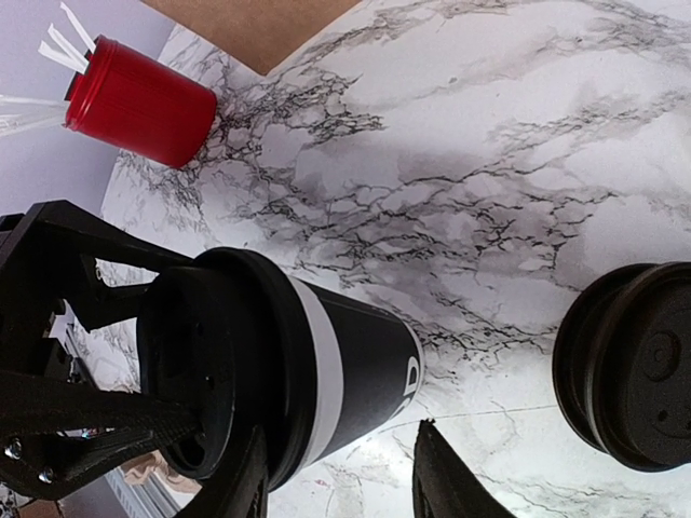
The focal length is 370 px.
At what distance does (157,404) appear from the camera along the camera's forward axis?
0.314ft

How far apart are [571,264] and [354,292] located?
0.416ft

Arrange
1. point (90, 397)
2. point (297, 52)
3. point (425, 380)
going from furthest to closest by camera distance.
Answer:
point (297, 52), point (425, 380), point (90, 397)

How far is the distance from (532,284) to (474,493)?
132 mm

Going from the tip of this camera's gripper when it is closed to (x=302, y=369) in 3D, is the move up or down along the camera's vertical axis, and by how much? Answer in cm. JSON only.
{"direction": "up", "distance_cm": 2.2}

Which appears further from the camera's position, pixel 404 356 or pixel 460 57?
pixel 460 57

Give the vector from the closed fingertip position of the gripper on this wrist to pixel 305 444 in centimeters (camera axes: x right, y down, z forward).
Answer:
(-1.0, 0.1, 0.1)

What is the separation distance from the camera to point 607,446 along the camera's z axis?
4.21 inches

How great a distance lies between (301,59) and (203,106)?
0.420ft

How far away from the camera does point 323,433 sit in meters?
0.102

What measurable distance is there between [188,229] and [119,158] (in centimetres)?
34.5

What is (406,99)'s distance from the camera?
23.3cm

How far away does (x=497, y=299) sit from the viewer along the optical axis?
177 millimetres

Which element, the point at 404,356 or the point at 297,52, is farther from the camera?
the point at 297,52

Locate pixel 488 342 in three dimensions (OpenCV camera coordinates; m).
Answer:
(0.077, 0.044, 0.175)

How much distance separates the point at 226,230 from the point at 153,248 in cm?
17.9

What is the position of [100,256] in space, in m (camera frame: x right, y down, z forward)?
(-0.099, 0.000, 0.135)

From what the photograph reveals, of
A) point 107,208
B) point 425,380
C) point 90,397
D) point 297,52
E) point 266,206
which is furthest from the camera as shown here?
point 107,208

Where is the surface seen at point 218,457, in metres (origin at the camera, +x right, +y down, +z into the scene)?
(-0.033, 0.057, 0.091)

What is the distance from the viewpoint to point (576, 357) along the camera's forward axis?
0.132 metres

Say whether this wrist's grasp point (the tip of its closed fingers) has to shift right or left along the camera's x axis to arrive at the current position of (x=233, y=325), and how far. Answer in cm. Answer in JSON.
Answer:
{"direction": "left", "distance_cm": 2.9}

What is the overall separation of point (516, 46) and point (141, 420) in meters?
0.267

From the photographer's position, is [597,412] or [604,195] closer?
[597,412]

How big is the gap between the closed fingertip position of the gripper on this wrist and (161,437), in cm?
5.7

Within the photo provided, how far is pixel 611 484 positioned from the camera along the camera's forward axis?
12.0 cm

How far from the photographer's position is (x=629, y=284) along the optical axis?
115 millimetres

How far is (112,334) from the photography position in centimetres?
44.4
